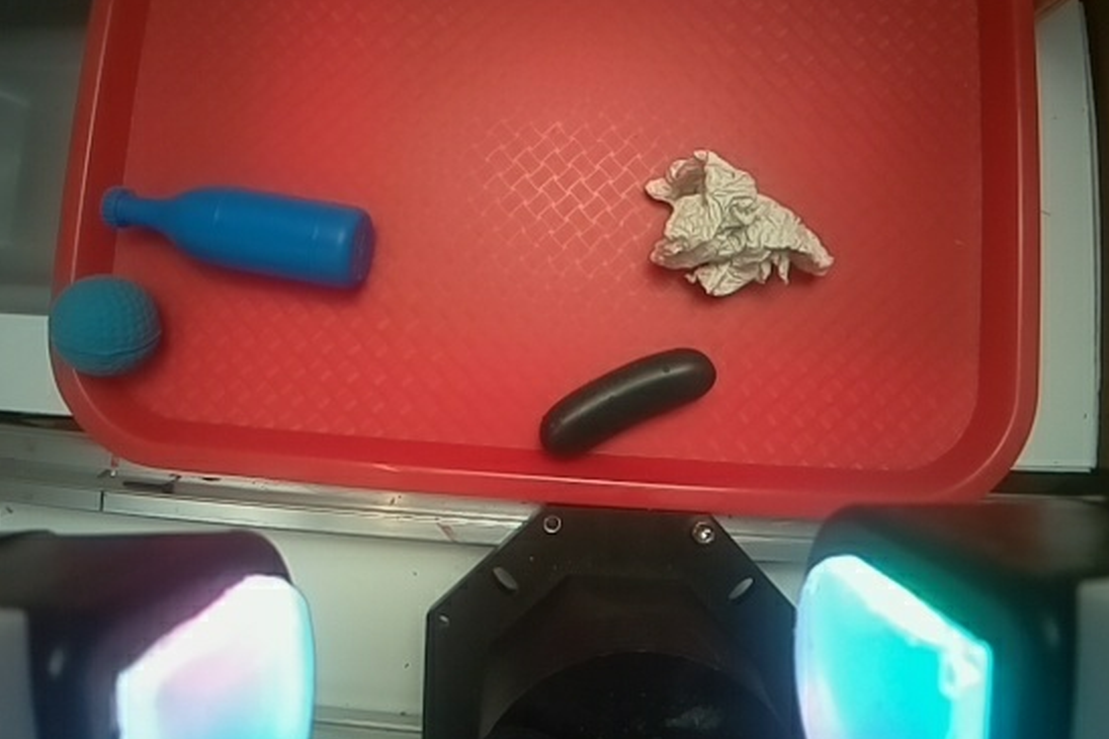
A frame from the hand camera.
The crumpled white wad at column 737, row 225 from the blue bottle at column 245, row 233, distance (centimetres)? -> 19.3 cm
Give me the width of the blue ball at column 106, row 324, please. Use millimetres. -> 41 mm
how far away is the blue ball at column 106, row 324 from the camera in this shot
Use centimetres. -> 25.5 cm
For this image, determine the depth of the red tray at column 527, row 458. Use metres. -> 0.274 m
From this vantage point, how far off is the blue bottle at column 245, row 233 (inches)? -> 10.1 in
